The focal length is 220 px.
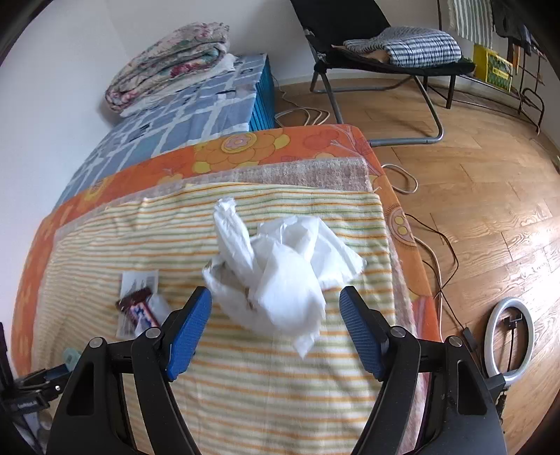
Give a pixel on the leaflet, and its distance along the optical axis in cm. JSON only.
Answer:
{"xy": [140, 280], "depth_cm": 20.0}

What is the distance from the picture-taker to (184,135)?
45.0cm

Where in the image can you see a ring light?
[511, 336]

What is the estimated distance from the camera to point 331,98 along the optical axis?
0.75 meters

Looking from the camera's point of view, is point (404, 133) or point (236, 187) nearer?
point (236, 187)

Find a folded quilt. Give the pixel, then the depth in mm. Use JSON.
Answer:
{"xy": [168, 63], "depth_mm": 719}

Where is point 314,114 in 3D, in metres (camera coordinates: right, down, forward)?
(0.203, -0.610, 0.982)

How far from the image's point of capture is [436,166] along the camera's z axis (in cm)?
61.5

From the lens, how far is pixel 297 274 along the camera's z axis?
11.7cm

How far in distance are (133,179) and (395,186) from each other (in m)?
0.72

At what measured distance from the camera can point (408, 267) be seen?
0.18 m

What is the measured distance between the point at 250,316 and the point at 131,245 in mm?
203

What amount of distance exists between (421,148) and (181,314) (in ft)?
3.12

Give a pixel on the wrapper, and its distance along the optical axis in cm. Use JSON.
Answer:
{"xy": [138, 308], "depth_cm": 16.4}

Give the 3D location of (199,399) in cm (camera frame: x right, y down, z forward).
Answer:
(-6.4, 14.0, 13.2)

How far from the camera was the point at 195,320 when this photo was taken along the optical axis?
8.4cm

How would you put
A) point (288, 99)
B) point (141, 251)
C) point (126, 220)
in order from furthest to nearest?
point (288, 99) → point (126, 220) → point (141, 251)

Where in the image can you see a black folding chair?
(344,20)

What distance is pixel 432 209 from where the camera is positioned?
0.53 meters

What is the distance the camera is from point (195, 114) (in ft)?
1.70

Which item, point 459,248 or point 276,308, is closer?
point 276,308

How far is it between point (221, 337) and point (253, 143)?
0.957ft
